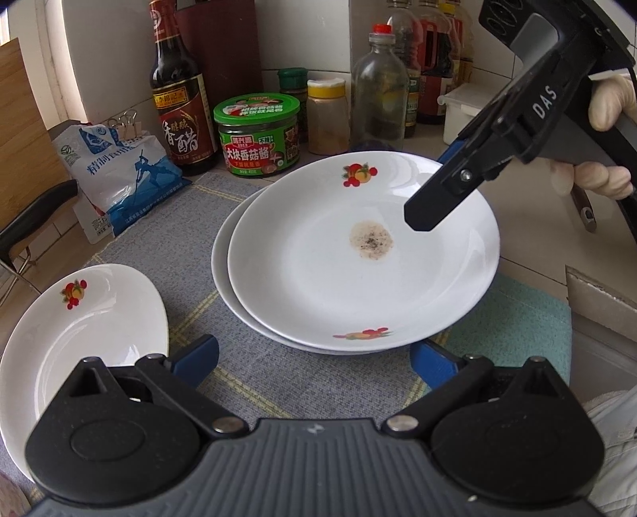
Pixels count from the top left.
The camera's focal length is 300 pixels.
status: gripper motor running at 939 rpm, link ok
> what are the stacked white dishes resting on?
they're resting on a grey cloth with yellowish stripes.
> is the camera less than 100 mm away from the grey mat at <159, 222>
No.
> Is the top plate at <358, 259> further away from the camera than the salt bag at <119, 170>?
No.
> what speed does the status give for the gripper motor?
939 rpm
> For the log: distance between the grey mat at <159, 222> and the green-lidded jar at <256, 135>? I need it in millimetres. Roughly is fine.
Approx. 139 mm.
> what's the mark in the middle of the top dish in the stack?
there's a brownish speckled smudge in the middle of it.
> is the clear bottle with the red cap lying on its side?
no, it's standing upright.
> If I'm looking through this camera, how far away is the green-lidded jar at <256, 135>? I need it in millimetres. Roughly is fine.
Approx. 289 mm.
